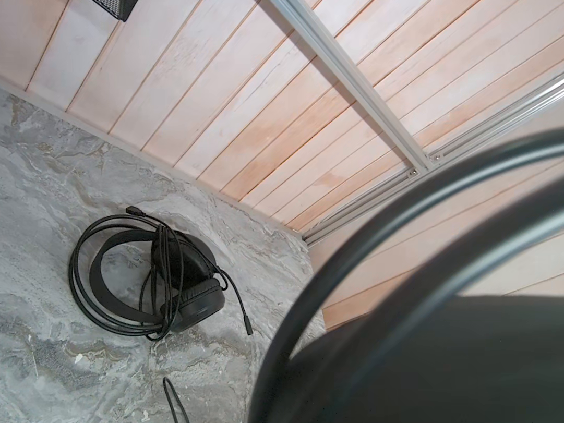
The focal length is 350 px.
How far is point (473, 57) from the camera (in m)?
0.676
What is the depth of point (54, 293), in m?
0.466
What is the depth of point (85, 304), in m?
0.492
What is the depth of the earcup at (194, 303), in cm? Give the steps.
True size: about 7.8 cm
Endpoints: (176, 314), (222, 288)
Apparent size = sqrt((222 - 176)^2 + (314 - 288)^2) = 53 px
Depth = focal length * true size / apparent size = 350 * 7.8 / 53 = 51.5 cm
